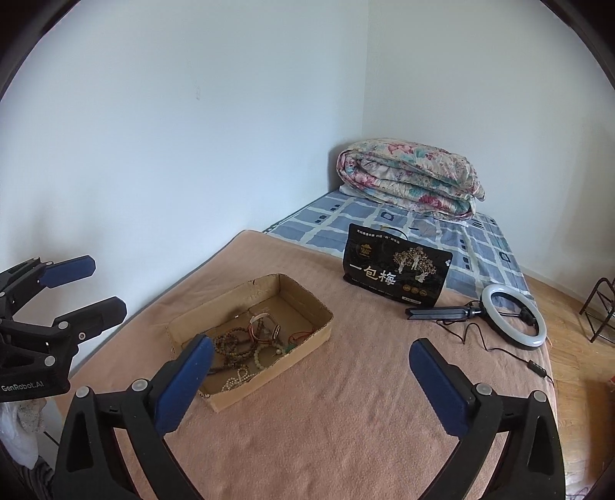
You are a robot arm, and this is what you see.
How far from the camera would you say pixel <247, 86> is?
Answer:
approx. 19.5 inches
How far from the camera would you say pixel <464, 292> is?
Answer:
approx. 22.4 inches
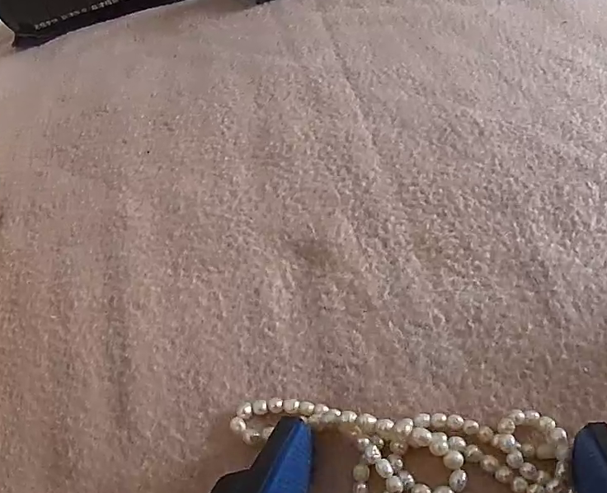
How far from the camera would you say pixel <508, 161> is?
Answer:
approx. 6.8 inches
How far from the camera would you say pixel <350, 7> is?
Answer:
approx. 10.6 inches
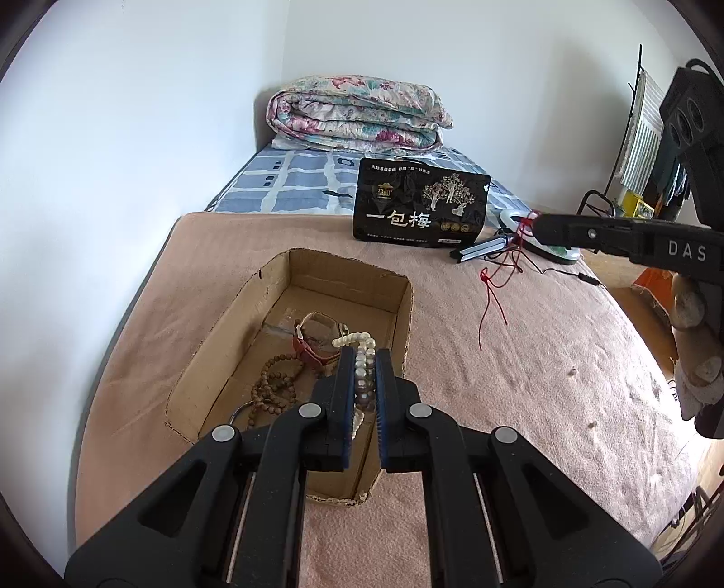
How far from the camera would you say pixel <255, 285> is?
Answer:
approx. 11.8 inches
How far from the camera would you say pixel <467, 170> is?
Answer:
approx. 43.4 inches
